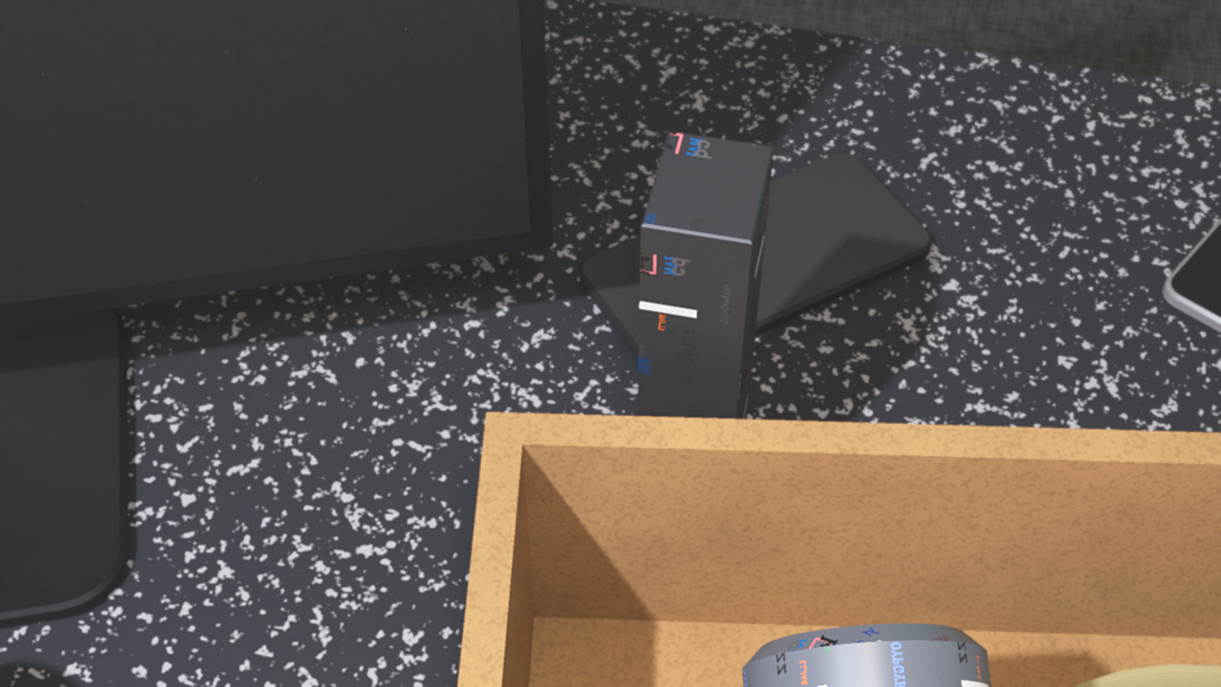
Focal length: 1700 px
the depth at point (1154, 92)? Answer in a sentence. It's roughly 88.7 cm from the lens.
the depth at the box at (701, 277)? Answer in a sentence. It's roughly 57.6 cm from the lens.
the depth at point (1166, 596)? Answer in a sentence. It's roughly 65.4 cm from the lens.
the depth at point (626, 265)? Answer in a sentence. It's roughly 79.8 cm from the lens.
